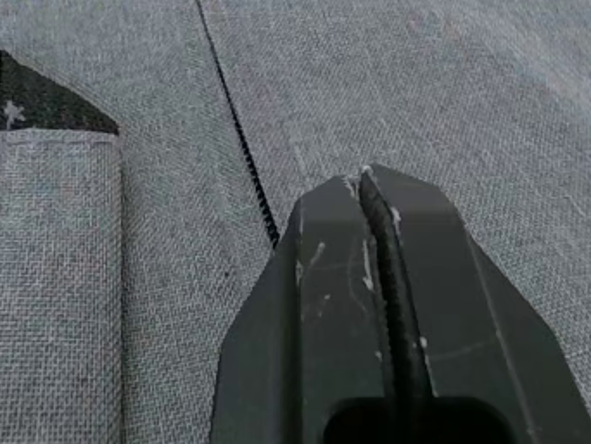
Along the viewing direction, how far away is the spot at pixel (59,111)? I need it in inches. 4.2in
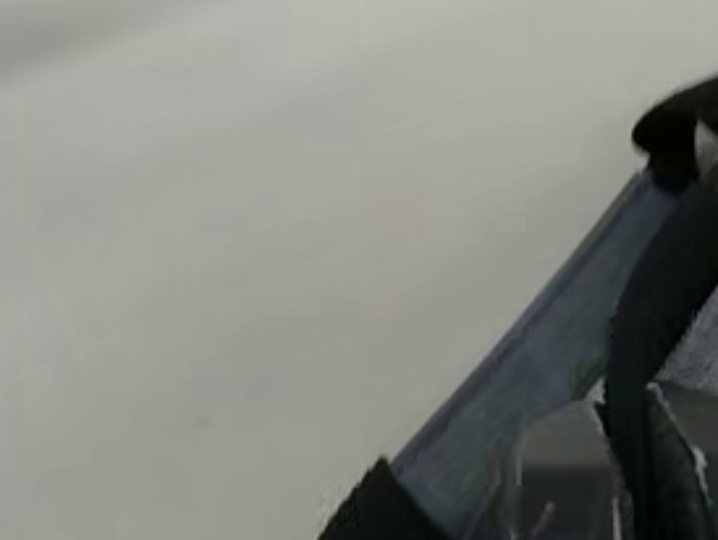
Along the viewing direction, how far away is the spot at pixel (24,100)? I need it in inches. 10.3in
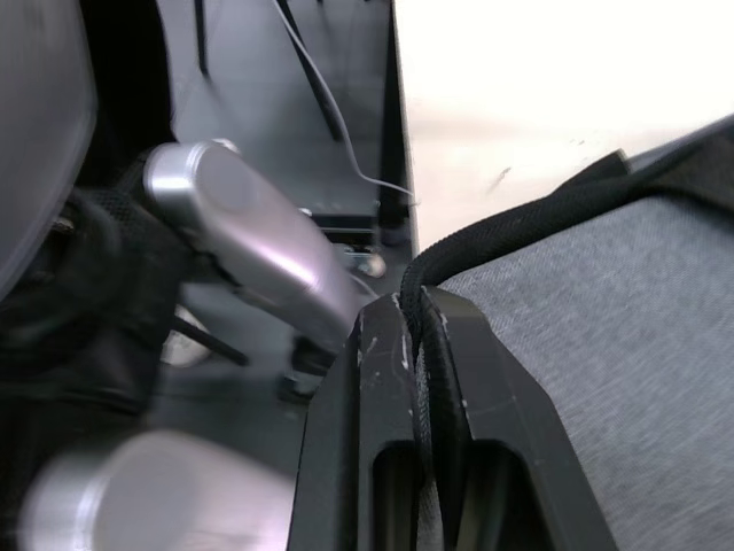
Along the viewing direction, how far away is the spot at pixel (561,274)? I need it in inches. 4.3in
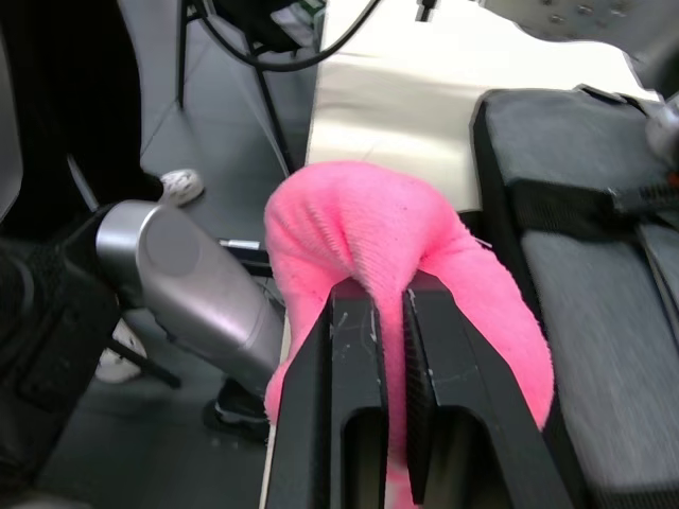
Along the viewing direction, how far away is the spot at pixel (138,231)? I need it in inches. 13.5in
